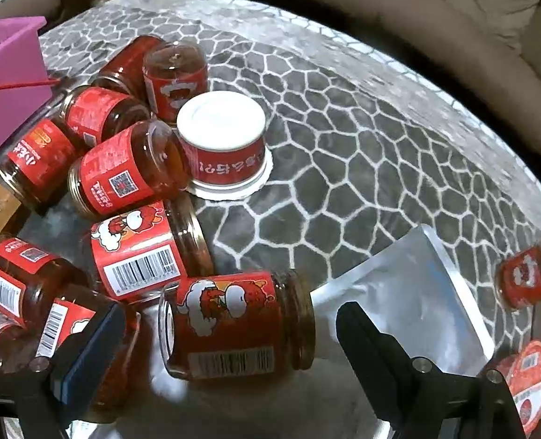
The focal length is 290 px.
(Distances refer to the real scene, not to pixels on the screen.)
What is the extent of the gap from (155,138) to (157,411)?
0.493ft

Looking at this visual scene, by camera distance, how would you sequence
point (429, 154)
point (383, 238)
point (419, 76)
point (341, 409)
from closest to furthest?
point (341, 409) → point (383, 238) → point (429, 154) → point (419, 76)

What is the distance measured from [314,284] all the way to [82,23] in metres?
0.515

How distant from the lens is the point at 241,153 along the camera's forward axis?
17.3 cm

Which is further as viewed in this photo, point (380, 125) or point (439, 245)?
point (380, 125)

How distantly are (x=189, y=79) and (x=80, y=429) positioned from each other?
245 mm

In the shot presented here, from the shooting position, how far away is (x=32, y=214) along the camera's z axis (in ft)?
0.553

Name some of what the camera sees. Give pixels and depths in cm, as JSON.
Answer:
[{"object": "silver foil pouch", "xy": [405, 295], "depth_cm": 17.6}, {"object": "tablecloth", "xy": [372, 136], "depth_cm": 24.6}]

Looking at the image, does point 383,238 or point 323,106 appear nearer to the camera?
point 383,238

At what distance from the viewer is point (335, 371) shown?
0.147 m

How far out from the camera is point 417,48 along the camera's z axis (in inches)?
22.93

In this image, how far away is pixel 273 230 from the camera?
0.189 meters

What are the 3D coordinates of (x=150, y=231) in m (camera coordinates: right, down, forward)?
(-0.056, 0.005, 0.127)

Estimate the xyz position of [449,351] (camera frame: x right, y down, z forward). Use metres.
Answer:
(0.130, 0.089, 0.160)

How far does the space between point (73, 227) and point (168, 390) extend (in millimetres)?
128

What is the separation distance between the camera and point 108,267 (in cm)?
12.0

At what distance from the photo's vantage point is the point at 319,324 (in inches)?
6.33

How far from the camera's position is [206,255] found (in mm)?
139
